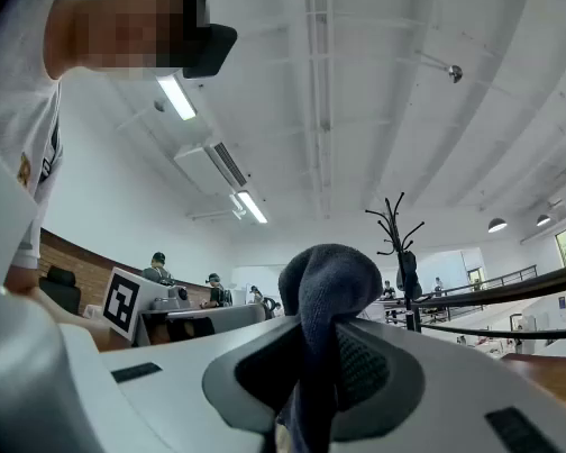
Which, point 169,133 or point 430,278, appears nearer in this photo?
point 169,133

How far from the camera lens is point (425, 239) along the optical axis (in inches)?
155.25

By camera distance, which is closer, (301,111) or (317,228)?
(301,111)

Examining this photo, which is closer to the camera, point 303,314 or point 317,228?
point 303,314

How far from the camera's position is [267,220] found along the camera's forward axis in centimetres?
443.5

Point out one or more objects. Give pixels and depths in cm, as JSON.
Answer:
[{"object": "black coat rack", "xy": [398, 243], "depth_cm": 94.3}, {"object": "dark blue cloth", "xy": [330, 277], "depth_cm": 9.8}]

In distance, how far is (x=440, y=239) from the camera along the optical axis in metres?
3.74

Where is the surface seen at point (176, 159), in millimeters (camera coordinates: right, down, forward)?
(-1826, -1124, 2640)

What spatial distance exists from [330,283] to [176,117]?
3435mm

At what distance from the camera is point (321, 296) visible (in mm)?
95

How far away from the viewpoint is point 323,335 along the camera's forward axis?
3.38 inches

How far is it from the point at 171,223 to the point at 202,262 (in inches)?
53.16

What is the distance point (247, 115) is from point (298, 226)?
11.134 ft

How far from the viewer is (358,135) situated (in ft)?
9.09

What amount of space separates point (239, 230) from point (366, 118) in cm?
479.1

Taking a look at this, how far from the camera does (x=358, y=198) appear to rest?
170.64 inches

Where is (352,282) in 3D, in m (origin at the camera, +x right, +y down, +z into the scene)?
(0.043, 0.036, 0.097)

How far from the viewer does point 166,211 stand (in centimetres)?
365.2
